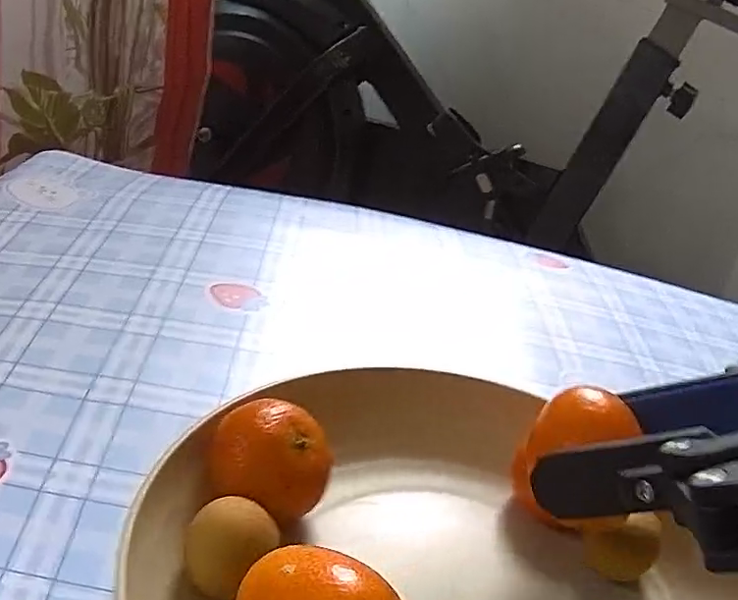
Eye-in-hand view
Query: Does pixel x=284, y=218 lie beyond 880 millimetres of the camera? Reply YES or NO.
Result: NO.
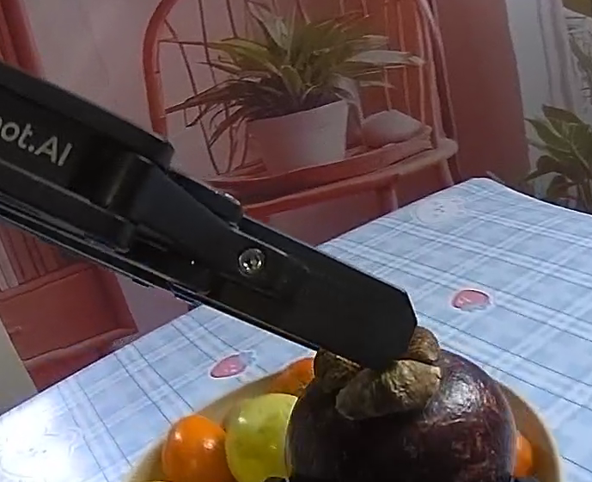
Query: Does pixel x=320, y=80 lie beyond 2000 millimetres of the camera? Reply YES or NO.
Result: NO.
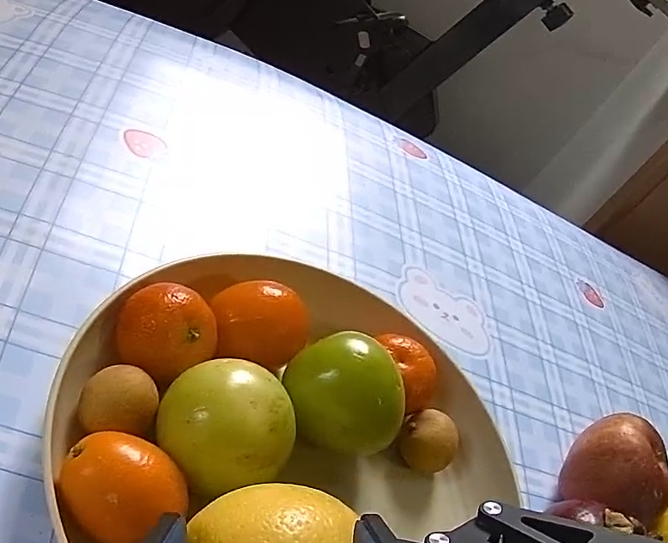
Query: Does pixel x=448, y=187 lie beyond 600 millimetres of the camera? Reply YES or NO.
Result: NO.
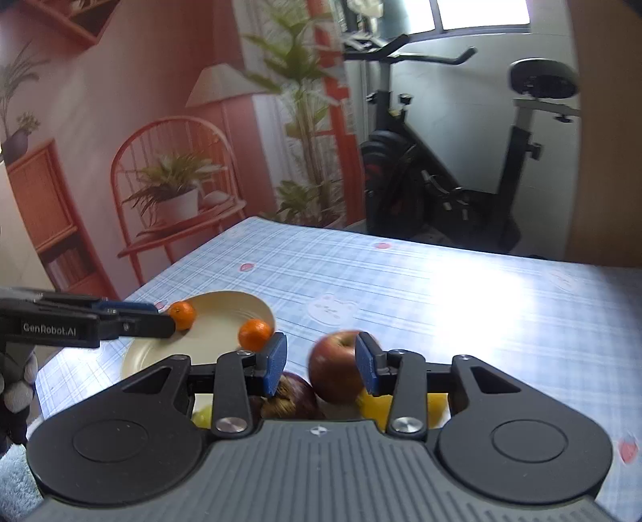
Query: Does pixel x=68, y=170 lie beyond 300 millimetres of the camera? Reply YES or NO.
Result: YES.
